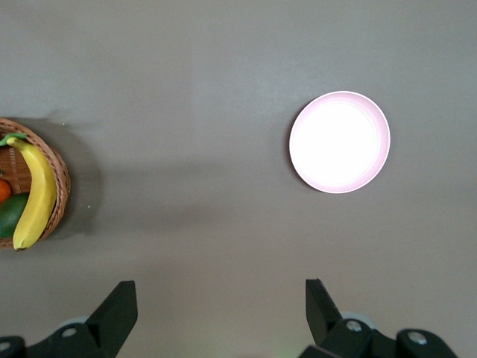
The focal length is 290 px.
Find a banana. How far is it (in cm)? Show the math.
Pixel: (42, 199)
Endpoints: (30, 144), (36, 240)
Size in the image = √((36 − 30)² + (240 − 144)²) = 96 px
True size ≈ 17.0 cm
Depth = focal length × true size ÷ size in the image = 290 × 17.0 ÷ 96 = 51.4 cm
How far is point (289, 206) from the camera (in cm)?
60.1
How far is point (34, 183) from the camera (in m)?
0.517
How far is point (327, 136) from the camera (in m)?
0.571
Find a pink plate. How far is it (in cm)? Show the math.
Pixel: (340, 137)
Endpoints: (290, 142), (390, 142)
Size in the image = 390 − 290 = 100 px
True size ≈ 19.7 cm
Depth = focal length × true size ÷ size in the image = 290 × 19.7 ÷ 100 = 57.1 cm
